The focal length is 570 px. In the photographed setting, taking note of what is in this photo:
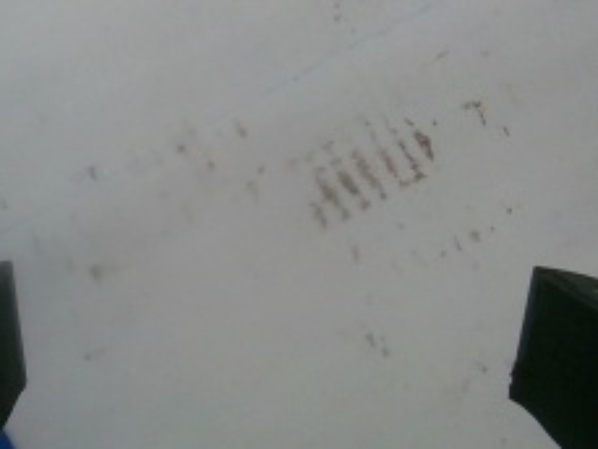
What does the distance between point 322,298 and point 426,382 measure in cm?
6.9

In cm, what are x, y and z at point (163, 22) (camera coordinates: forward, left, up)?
(28.9, 7.0, 10.4)

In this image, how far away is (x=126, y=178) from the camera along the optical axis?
0.921ft

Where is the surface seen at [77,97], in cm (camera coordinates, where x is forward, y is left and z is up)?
(27.9, 11.3, 6.5)

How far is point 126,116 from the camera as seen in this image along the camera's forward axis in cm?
28.3

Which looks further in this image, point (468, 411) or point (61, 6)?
point (468, 411)

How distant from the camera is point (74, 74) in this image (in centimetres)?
27.9

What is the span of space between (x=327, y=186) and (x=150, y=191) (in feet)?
0.30

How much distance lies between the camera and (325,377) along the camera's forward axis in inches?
11.52

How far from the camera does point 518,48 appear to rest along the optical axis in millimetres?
322

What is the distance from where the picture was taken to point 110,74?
28.3 cm

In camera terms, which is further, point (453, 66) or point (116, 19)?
point (453, 66)

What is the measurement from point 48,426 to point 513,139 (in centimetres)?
28.2

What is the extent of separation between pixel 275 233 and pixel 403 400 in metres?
0.11

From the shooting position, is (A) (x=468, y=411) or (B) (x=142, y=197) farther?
(A) (x=468, y=411)

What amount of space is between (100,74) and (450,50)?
18.2cm

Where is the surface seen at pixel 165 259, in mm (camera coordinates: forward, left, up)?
(282, 68, -18)

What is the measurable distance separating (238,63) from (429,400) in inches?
7.85

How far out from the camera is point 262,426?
0.936ft

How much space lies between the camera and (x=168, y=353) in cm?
27.9

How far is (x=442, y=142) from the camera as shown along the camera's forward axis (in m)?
0.31
